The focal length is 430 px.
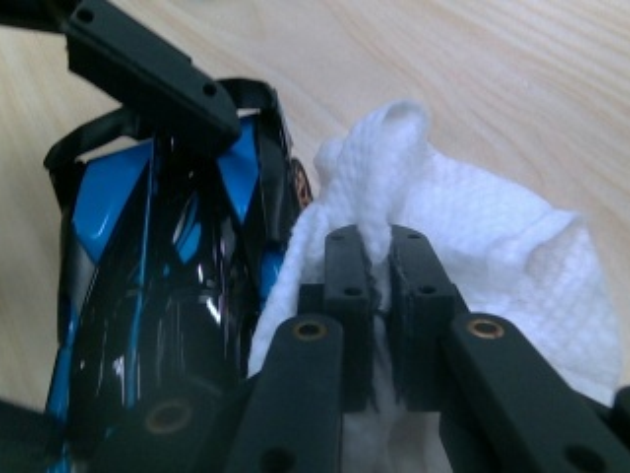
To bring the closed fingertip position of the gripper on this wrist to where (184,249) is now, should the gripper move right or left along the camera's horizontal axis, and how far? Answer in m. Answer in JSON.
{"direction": "left", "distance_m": 0.044}

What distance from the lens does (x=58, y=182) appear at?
0.391 feet

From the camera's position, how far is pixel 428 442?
0.270 ft

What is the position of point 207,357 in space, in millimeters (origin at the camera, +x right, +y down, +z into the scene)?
(-19, 21, 76)

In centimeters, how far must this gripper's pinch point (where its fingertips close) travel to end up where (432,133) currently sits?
4.9

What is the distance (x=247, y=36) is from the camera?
175 millimetres

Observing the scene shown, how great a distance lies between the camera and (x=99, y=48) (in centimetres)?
8.9

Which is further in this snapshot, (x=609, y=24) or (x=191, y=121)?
(x=609, y=24)

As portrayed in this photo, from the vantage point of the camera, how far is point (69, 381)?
0.091 m

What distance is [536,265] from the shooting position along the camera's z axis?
92 millimetres

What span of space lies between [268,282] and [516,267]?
0.177 ft

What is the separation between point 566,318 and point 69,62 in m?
0.118

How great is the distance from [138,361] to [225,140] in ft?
0.170

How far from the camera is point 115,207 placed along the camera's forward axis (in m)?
0.114

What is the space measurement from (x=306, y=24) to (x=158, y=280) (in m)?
0.123

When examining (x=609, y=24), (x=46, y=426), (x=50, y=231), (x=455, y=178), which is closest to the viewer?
(x=46, y=426)

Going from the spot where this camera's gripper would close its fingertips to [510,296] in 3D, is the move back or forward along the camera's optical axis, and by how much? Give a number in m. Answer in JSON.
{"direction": "back", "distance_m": 0.021}

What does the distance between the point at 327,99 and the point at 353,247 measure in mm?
80

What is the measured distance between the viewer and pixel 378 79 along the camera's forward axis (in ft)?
0.482

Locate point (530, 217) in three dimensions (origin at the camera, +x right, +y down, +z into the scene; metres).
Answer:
(0.050, -0.004, 0.096)

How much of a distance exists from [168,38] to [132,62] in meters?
0.111

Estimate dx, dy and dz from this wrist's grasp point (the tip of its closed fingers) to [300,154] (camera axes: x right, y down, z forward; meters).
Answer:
(-0.019, -0.033, 0.030)

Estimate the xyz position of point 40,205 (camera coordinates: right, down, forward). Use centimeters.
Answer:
(-10.2, -1.1, 16.3)

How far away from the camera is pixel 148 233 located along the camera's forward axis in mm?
100

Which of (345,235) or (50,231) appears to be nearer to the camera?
(345,235)

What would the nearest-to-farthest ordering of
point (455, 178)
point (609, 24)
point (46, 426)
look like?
point (46, 426) < point (455, 178) < point (609, 24)
